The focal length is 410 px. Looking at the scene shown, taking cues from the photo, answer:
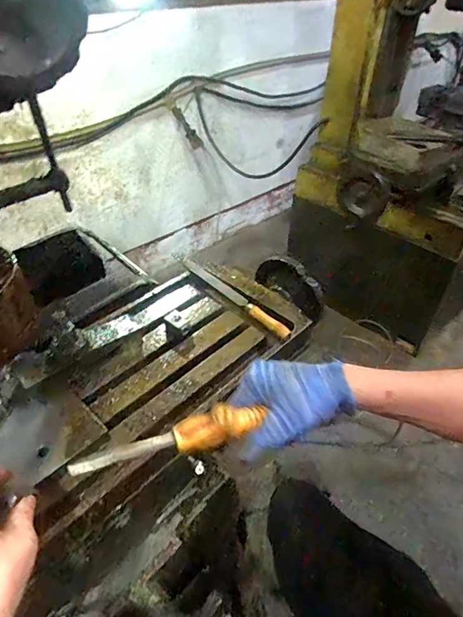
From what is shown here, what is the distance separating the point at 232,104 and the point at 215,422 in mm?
1980

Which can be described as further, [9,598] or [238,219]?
[238,219]

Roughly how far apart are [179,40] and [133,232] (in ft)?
2.735

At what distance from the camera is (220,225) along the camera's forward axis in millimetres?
2366

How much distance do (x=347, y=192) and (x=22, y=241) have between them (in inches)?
46.68

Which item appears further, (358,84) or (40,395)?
(358,84)

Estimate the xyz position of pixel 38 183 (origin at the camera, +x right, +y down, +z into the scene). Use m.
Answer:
(-0.183, -0.119, 0.392)

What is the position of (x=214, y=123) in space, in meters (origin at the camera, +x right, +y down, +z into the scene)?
(-0.084, -0.901, 1.979)

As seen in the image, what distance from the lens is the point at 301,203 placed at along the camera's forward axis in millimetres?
1920

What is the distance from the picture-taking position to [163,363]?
1.896ft

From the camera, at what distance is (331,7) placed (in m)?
1.901

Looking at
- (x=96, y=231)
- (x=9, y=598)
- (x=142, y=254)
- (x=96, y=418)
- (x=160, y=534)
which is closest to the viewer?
(x=9, y=598)

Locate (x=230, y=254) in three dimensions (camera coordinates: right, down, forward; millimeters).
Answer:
(-6, -289, 2202)

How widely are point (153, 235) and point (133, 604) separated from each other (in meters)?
1.750

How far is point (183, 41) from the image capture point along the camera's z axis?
1667 mm

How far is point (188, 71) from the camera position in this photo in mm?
1781

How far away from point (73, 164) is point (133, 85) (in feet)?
1.551

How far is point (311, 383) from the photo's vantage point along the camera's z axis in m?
0.367

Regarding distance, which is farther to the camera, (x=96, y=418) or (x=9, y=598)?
(x=96, y=418)

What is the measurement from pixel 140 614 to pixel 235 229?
207.5cm

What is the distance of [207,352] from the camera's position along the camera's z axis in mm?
598

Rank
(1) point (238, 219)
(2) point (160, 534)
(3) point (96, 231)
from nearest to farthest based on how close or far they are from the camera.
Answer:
1. (2) point (160, 534)
2. (3) point (96, 231)
3. (1) point (238, 219)

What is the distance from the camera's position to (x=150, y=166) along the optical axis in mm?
1813
